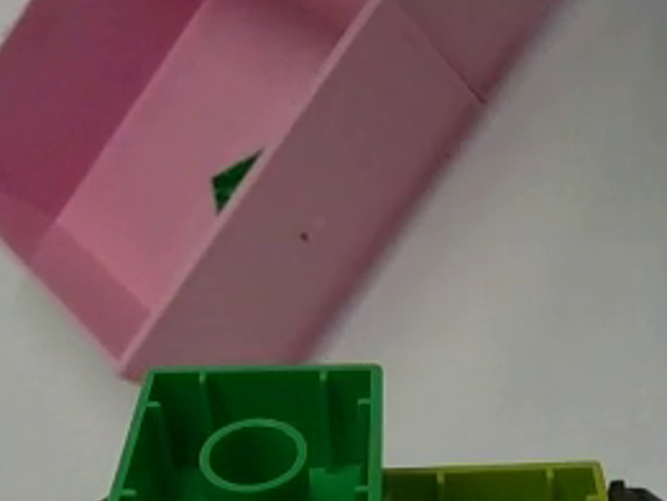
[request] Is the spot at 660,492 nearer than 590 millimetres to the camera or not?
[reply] Yes
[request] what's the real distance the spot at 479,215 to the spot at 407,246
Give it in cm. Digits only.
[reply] 3.0
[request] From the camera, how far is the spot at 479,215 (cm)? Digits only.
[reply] 36.2
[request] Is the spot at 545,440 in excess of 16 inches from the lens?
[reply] No
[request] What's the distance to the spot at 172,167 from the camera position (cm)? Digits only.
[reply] 45.8
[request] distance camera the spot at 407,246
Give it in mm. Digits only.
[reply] 375
